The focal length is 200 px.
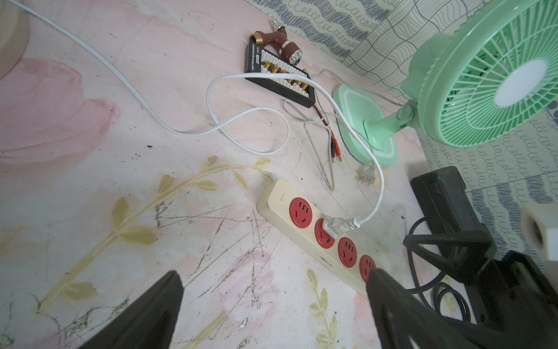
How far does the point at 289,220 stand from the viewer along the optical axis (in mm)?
243

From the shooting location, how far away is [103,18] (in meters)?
0.234

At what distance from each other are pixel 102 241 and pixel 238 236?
123 millimetres

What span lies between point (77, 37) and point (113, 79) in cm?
5.3

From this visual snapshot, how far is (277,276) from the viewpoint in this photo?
0.787 feet

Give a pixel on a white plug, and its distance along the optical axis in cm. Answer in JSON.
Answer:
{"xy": [330, 226], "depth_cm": 25.8}

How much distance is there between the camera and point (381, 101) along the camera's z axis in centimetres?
61.6

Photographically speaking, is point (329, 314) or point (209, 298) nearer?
point (209, 298)

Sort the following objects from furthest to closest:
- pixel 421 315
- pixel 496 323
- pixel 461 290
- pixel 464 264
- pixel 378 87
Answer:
pixel 378 87 → pixel 461 290 → pixel 464 264 → pixel 496 323 → pixel 421 315

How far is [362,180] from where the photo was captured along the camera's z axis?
1.319 feet

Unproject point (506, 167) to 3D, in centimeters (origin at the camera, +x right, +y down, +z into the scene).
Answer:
(65.4, -0.5, 55.2)

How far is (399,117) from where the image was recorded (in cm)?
39.5

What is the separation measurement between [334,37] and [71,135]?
570 millimetres

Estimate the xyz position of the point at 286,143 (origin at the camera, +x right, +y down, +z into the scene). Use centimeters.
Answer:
(1.9, -4.1, 32.7)

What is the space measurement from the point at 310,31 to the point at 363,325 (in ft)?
1.923

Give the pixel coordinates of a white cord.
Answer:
(209, 101)

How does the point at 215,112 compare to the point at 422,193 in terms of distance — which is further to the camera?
the point at 422,193

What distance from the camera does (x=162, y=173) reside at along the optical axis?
0.211 metres

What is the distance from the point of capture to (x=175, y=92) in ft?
0.824
